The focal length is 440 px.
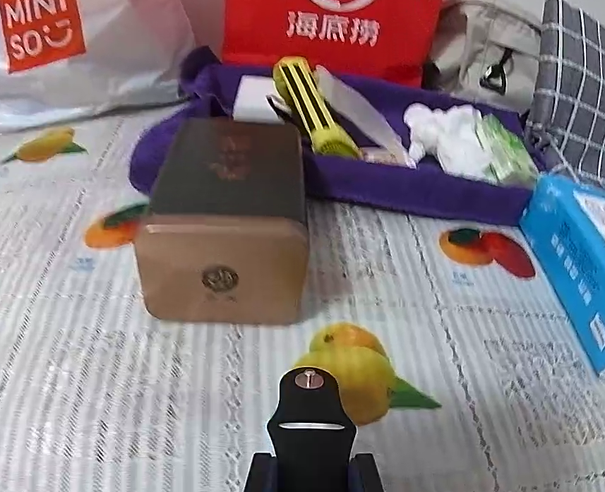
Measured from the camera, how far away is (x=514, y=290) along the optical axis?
0.926ft

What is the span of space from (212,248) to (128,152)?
0.214m

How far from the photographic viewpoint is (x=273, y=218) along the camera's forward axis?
0.641ft

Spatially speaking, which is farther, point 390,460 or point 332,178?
point 332,178

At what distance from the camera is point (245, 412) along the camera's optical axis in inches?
7.30

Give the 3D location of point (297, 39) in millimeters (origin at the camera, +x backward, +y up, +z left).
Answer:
(-437, 229, 6)

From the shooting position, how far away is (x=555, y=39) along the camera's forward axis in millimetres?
392

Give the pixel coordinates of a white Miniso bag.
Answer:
[43, 8]

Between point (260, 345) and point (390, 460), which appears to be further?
point (260, 345)

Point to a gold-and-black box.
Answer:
(222, 226)

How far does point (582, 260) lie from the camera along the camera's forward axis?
25.8cm

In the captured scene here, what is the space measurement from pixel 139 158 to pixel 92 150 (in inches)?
3.81

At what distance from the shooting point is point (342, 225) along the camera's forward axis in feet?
0.991

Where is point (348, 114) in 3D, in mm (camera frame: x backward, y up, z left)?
(-340, 108, -36)

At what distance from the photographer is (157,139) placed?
296 millimetres

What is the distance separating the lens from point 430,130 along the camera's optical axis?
0.373 metres

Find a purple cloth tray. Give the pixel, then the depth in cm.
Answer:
[389,184], 31.0 cm

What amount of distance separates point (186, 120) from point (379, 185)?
5.53 inches

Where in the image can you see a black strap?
[310,431]

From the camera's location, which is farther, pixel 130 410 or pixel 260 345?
pixel 260 345

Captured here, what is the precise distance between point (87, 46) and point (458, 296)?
1.218 ft
